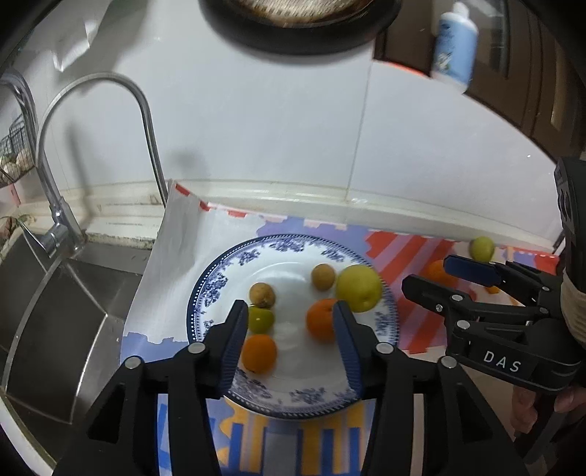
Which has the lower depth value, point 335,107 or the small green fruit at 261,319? the small green fruit at 261,319
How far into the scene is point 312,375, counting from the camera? 7 inches
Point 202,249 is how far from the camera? 11 inches
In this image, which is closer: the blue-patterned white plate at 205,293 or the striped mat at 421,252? the blue-patterned white plate
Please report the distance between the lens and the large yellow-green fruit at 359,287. 8 inches
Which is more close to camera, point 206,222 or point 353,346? point 353,346
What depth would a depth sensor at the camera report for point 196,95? 9 inches
